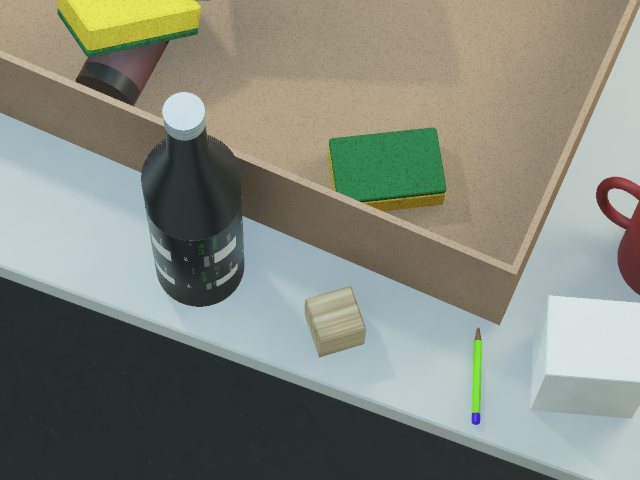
What is the depth value of the sponge at 389,169? Use a full sentence. From the lens, the sponge at 389,169 is about 1.60 m away.
Depth to the block at 335,321, please. Use a full sentence. Seen from the camera, the block at 335,321 lies at a depth of 1.54 m.
Which has the larger depth value, the pencil at 476,378 or pixel 207,465? Use a full sentence. Of the pair the pencil at 476,378 and pixel 207,465, the one farther out is pixel 207,465.
Say how far pixel 379,83 is from the bottle at 193,207. Use a full sentence. Taking depth into account, pixel 379,83 and the bottle at 193,207 are 0.32 m apart.
What's the depth to the bottle at 193,207? Use a full sentence. From the viewpoint of this photo, the bottle at 193,207 is 1.41 m away.
How far away does pixel 161,446 sit from the point where this was shot? Use a full sentence. The camera is separated from pixel 161,446 by 2.29 m.
